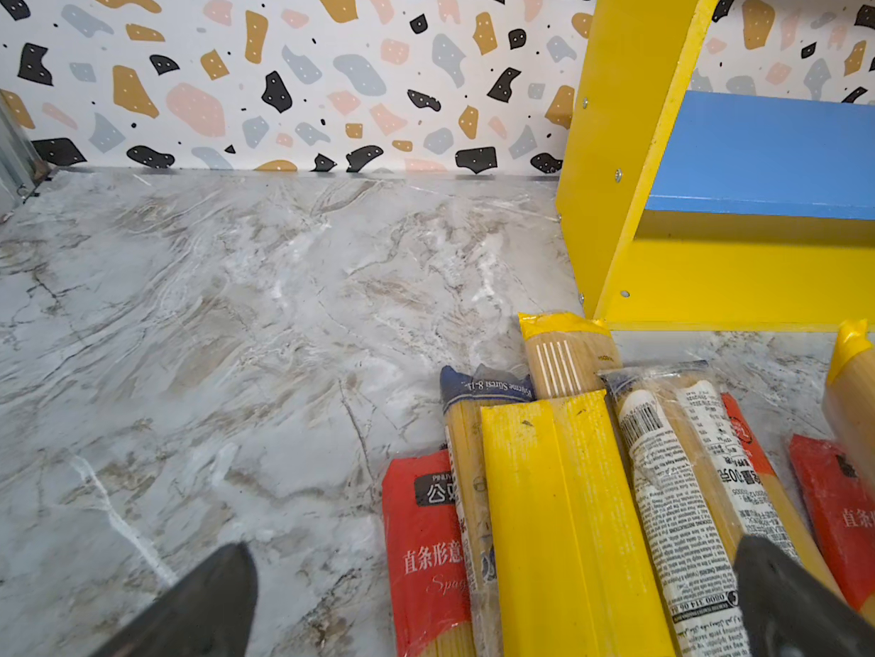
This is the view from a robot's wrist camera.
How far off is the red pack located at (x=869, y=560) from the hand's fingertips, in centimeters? 35.0 centimeters
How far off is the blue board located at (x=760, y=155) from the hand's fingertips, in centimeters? 44.4 centimeters
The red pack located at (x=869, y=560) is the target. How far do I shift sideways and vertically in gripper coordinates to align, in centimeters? right: 24.9 centimeters, then down: 19.6 centimeters
